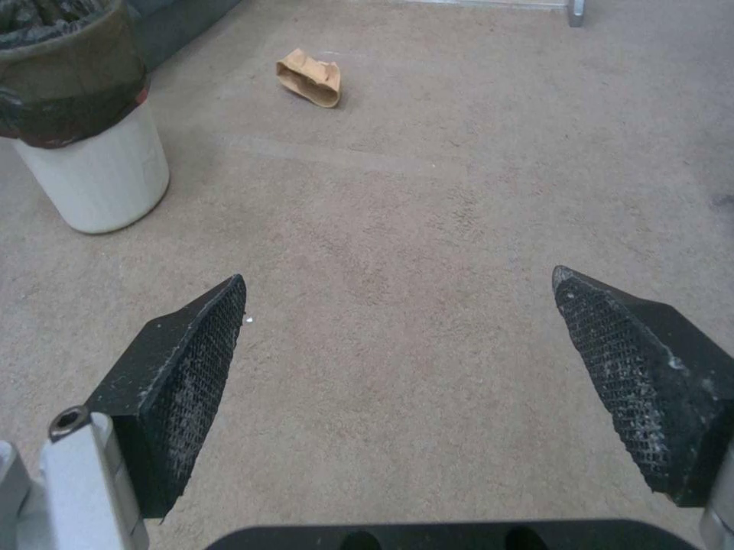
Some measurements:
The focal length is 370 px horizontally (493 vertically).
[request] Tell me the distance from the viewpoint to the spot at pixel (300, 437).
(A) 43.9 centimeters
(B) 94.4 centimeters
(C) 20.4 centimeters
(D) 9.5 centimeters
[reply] (A)
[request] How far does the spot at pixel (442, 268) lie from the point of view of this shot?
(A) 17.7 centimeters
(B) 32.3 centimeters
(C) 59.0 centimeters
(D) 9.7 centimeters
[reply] (C)
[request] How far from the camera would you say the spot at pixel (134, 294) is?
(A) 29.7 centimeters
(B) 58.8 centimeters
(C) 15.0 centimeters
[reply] (B)
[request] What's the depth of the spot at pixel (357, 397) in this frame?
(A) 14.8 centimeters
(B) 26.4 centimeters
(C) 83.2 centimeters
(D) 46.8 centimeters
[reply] (D)
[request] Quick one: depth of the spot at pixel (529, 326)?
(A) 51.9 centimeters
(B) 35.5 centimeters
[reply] (A)
